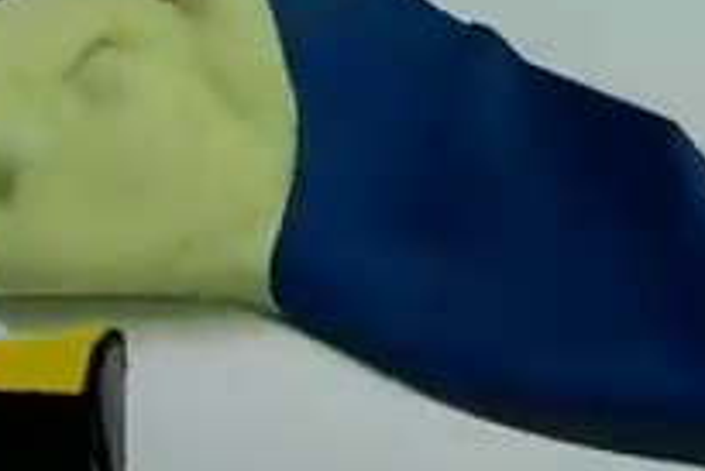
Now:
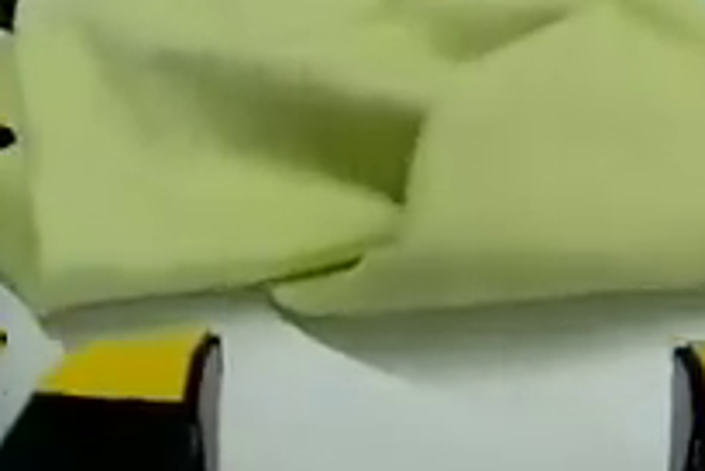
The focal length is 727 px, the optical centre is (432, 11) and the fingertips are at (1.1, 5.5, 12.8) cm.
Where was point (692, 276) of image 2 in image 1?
[174, 288]
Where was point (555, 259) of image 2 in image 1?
[82, 267]
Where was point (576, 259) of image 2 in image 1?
[93, 268]
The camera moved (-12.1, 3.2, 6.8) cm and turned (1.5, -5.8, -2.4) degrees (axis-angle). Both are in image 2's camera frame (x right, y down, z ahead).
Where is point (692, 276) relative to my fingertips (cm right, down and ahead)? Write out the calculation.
In image 1: (174, 288)
Lens distortion: too large to triangulate
Depth by eye ≈ 14.6 cm
Right of the camera ≈ 5.8 cm
Down from the camera ≈ 5.9 cm
From the fingertips = (right, down, depth) - fingertips = (5.8, 5.9, 14.6) - (1.1, 5.5, 12.8) = (4.7, 0.4, 1.8) cm
Between the fingers? no
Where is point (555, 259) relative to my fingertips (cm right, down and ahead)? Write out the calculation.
In image 1: (82, 267)
Lens distortion: too large to triangulate
Depth by eye ≈ 14.5 cm
Right of the camera ≈ 2.6 cm
Down from the camera ≈ 5.2 cm
From the fingertips = (right, down, depth) - fingertips = (2.6, 5.2, 14.5) - (1.1, 5.5, 12.8) = (1.5, -0.3, 1.7) cm
Between the fingers? no
